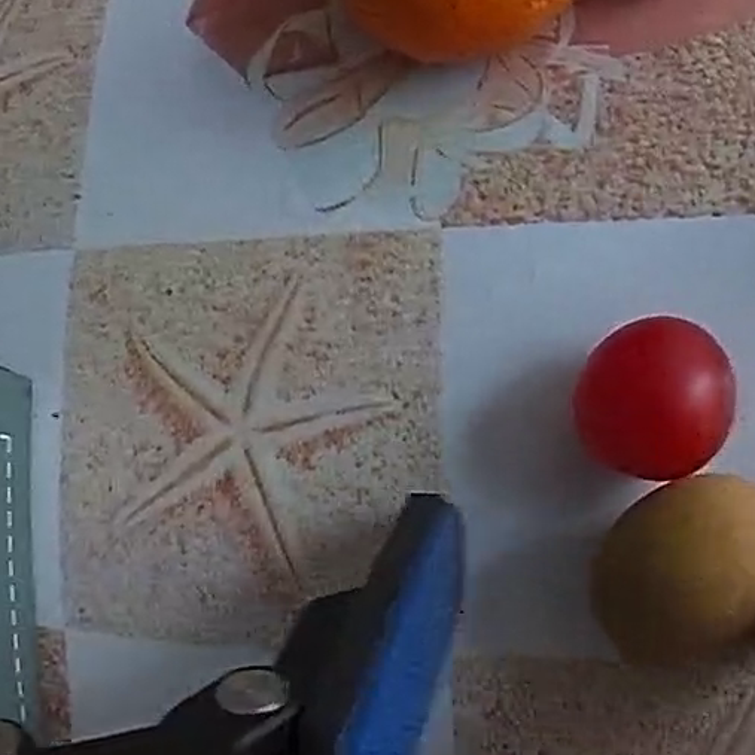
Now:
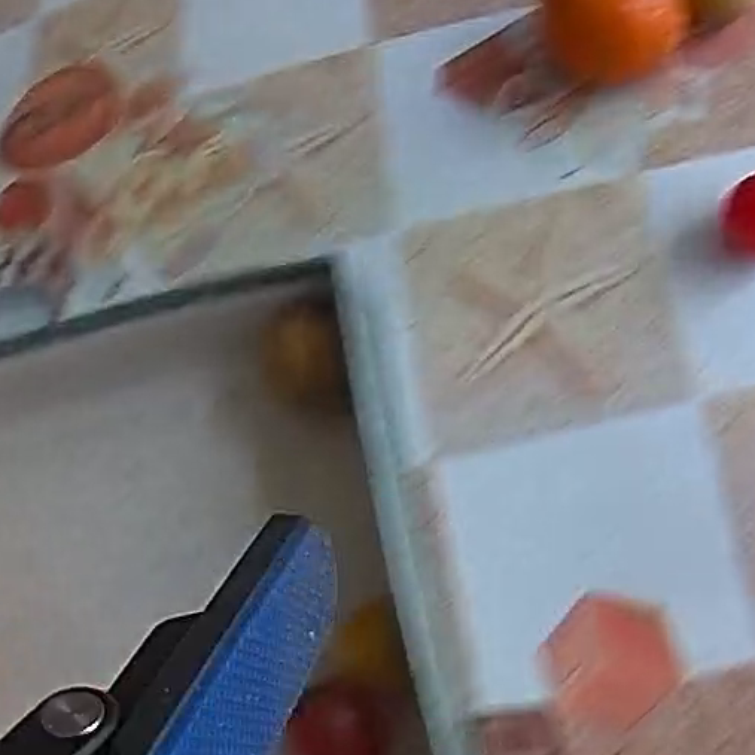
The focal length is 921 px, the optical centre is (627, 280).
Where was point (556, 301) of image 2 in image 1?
[267, 430]
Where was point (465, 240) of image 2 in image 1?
[157, 291]
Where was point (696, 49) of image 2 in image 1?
[601, 17]
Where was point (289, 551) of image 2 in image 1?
on the gripper
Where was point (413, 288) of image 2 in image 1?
[75, 353]
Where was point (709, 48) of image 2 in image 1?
[626, 19]
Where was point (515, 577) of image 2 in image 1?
out of view
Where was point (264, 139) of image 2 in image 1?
out of view
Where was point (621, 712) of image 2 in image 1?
out of view
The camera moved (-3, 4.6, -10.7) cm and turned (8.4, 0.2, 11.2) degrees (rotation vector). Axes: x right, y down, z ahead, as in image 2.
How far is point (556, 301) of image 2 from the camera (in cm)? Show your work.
In image 1: (267, 430)
Lens distortion: too large to triangulate
Depth ≈ 23.0 cm
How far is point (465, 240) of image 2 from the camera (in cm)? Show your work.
In image 1: (157, 291)
Lens distortion: too large to triangulate
Depth ≈ 23.8 cm
